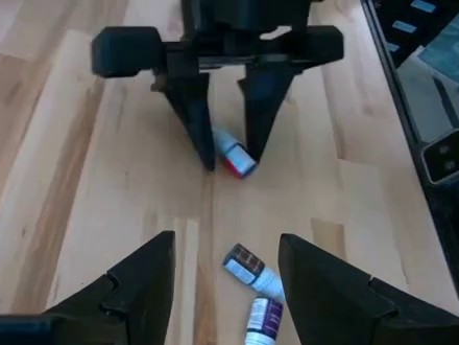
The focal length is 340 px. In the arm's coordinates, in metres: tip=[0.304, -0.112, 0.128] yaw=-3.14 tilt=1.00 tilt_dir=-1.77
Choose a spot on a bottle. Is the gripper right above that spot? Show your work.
Bottle: at (266, 307)
Going straight down, the gripper lands at: (158, 334)
Offset right in the picture ≈ 0.065 m
Offset up in the picture ≈ 0.016 m
Picture right, in the arm's axes = (cos(yaw), sin(yaw)) = (cos(-3.14), sin(-3.14)) = (-1.000, -0.002)
Picture up, in the arm's axes = (-sin(yaw), cos(yaw)) = (0.002, -1.000)
Move = offset right · picture right + offset up · picture up = 0.065 · (-1.000, -0.002) + 0.016 · (0.002, -1.000) = (-0.065, -0.016) m
Goal = tip + move = (0.304, -0.112) + (-0.065, -0.016) = (0.239, -0.128) m
Distance to move = √((-0.065)² + (-0.016)²) = 0.067 m
Lined up (within 0.02 m)? 0.067 ≥ 0.02, so no
